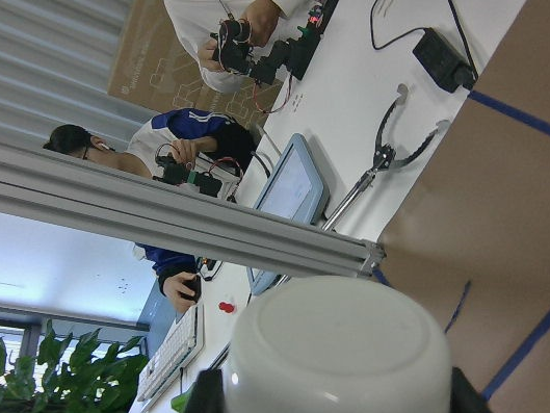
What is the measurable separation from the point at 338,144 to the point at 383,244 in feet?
1.151

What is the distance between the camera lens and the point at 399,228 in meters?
0.603

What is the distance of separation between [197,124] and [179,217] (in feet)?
3.556

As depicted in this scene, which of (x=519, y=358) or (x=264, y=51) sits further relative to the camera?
(x=264, y=51)

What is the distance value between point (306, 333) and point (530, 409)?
386 mm

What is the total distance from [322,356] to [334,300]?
2.3 centimetres

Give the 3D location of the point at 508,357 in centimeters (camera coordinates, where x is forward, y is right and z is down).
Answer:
(43.4, 21.5, 13.9)

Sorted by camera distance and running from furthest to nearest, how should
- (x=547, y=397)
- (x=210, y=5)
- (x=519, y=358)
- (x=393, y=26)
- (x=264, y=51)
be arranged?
1. (x=210, y=5)
2. (x=264, y=51)
3. (x=393, y=26)
4. (x=519, y=358)
5. (x=547, y=397)

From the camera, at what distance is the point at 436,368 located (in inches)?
4.28

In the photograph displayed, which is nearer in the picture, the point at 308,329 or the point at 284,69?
the point at 308,329

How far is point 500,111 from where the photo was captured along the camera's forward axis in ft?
1.684

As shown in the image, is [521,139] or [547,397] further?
[521,139]

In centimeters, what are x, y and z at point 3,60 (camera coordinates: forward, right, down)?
(294.6, -161.5, -86.7)

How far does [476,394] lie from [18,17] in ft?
10.948

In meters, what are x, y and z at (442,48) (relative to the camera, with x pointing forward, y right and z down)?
(0.690, 0.240, -0.227)

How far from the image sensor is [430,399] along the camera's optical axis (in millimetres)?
106

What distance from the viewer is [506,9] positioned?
0.641 metres

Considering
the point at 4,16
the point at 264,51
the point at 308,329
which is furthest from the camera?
the point at 4,16

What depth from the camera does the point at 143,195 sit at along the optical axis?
47.5 centimetres

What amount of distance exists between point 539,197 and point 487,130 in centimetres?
10.6

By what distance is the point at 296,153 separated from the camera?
3.271ft

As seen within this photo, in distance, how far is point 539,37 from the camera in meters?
0.494

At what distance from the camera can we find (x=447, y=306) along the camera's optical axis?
1.670 ft
